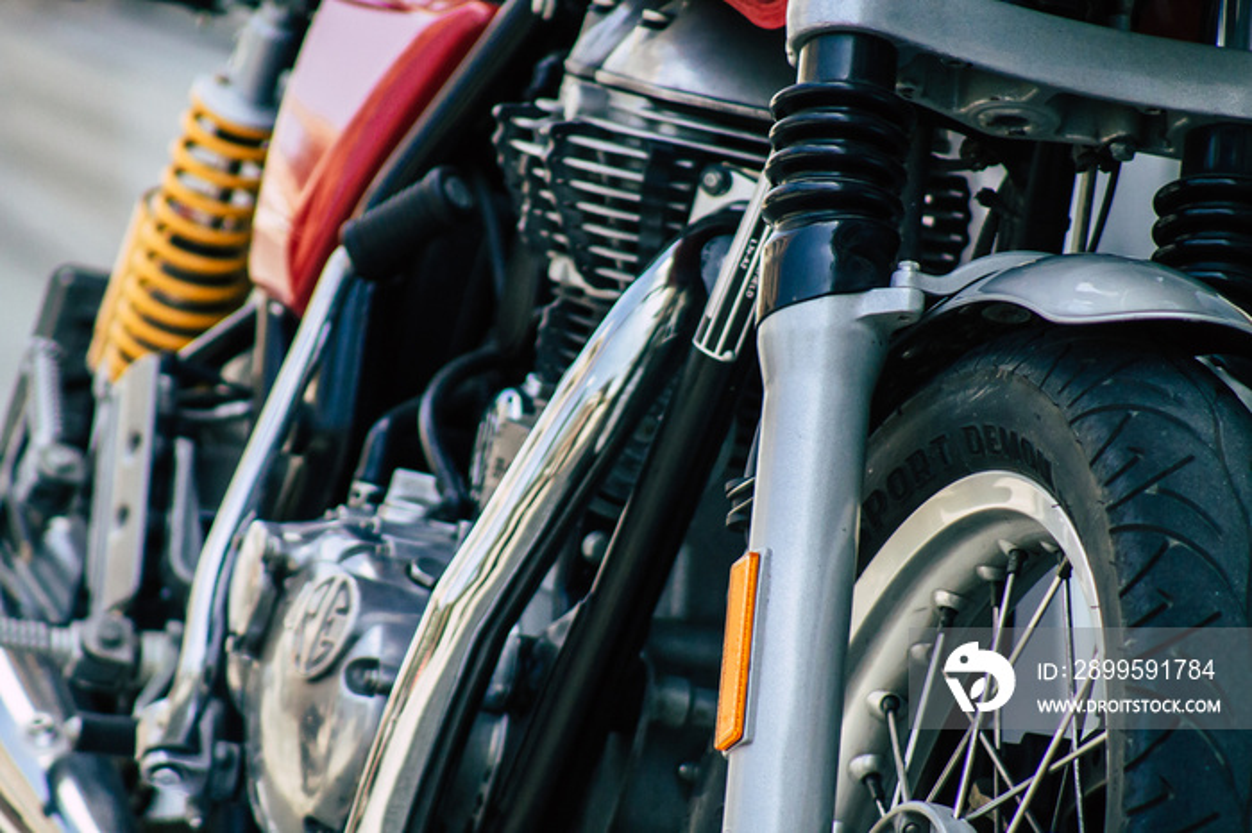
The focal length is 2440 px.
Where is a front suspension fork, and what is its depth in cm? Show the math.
Pixel: (816, 415)
Endpoints: (778, 828), (854, 34)
Apparent size = √((854 - 778)² + (828 - 34)²) = 798 px
Physical size ≈ 45.9 cm
Distance from the camera = focal length × physical size / apparent size = 2440 × 45.9 / 798 = 140.3 cm
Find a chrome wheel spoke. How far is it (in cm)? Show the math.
Pixel: (1031, 780)
Endpoints: (966, 819), (1108, 735)
Apparent size = √((1108 - 966)² + (819 - 735)²) = 165 px
Physical size ≈ 9.4 cm
Distance from the camera = focal length × physical size / apparent size = 2440 × 9.4 / 165 = 139.0 cm
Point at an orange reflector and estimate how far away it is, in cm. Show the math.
Pixel: (737, 651)
Endpoints: (723, 751), (748, 553)
Apparent size = √((748 - 723)² + (751 - 553)²) = 200 px
Physical size ≈ 11.5 cm
Distance from the camera = focal length × physical size / apparent size = 2440 × 11.5 / 200 = 140.3 cm
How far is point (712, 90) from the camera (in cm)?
182.9
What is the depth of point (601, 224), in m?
1.910
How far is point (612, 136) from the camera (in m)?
1.869
